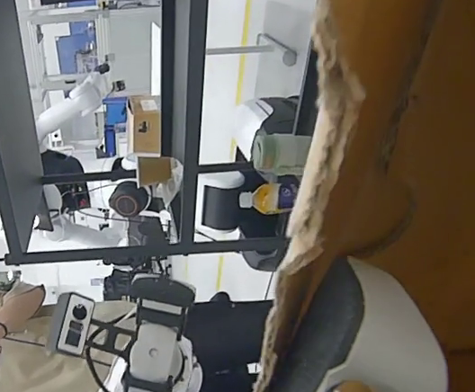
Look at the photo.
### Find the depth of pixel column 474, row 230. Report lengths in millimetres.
It's roughly 227 mm from the lens.

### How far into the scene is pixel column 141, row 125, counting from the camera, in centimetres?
About 183.5 cm.

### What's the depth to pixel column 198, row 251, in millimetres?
I'd say 826 mm.

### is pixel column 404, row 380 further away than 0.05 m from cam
Yes.

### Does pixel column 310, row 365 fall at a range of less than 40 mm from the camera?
No.

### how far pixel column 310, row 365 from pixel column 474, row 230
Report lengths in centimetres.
My estimate is 16.4 cm.

